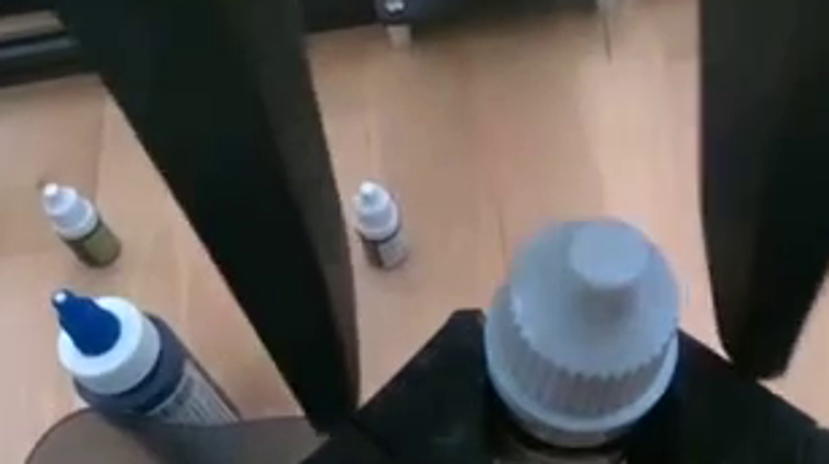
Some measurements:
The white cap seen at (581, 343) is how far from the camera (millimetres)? 75
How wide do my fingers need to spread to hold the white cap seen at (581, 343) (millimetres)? 17
